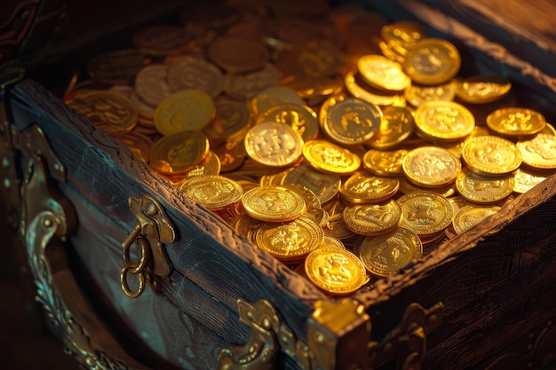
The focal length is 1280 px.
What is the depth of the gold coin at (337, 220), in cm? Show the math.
Edge pixels: (332, 202), (342, 241)
Physical size ≈ 1.9 cm
Size in the image = sqrt((342 - 332)^2 + (241 - 202)^2) = 40 px
Distance from the camera = focal length * physical size / size in the image = 1280 * 1.9 / 40 = 60.8 cm
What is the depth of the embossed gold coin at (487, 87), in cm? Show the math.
Edge pixels: (456, 90), (511, 87)
Physical size ≈ 2.9 cm
Size in the image = sqrt((511 - 456)^2 + (90 - 87)^2) = 55 px
Distance from the camera = focal length * physical size / size in the image = 1280 * 2.9 / 55 = 67.5 cm
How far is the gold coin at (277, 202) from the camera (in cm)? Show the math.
Edge pixels: (241, 204), (305, 204)
Physical size ≈ 3.0 cm
Size in the image = 305 - 241 = 64 px
Distance from the camera = focal length * physical size / size in the image = 1280 * 3.0 / 64 = 60.0 cm
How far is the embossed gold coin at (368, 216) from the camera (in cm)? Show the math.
Edge pixels: (342, 220), (401, 212)
Physical size ≈ 2.8 cm
Size in the image = sqrt((401 - 342)^2 + (220 - 212)^2) = 60 px
Distance from the camera = focal length * physical size / size in the image = 1280 * 2.8 / 60 = 59.7 cm
